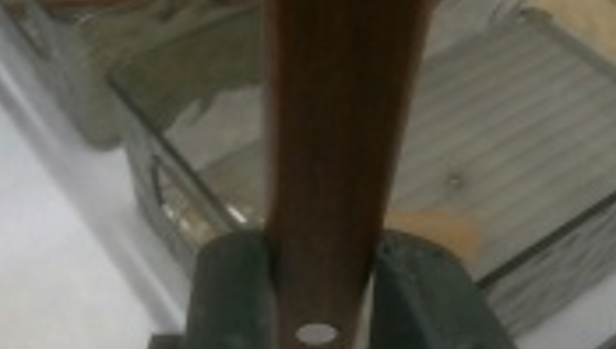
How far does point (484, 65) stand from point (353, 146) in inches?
13.63

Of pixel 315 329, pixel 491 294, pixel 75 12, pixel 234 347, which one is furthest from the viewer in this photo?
pixel 75 12

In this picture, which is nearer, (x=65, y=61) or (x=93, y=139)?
(x=65, y=61)

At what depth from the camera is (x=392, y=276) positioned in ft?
0.291

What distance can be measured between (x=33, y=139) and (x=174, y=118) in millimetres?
89

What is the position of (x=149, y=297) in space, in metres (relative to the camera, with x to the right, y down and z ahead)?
(-0.066, 0.051, 0.311)

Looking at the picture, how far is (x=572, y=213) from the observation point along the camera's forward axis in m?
0.348

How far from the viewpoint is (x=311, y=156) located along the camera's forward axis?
85 millimetres

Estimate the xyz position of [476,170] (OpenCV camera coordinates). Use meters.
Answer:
(0.078, -0.001, 0.364)

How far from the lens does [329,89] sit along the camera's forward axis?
79mm

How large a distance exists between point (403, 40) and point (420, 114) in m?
0.317

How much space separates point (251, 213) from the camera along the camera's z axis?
0.342 metres

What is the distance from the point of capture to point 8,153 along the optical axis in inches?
14.26

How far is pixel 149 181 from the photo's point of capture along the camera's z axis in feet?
0.985

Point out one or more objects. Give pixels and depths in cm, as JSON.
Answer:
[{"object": "knife", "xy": [339, 135], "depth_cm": 8.3}]

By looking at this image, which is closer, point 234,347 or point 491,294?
point 234,347

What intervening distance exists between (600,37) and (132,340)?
0.960 feet

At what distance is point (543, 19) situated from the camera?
0.443m
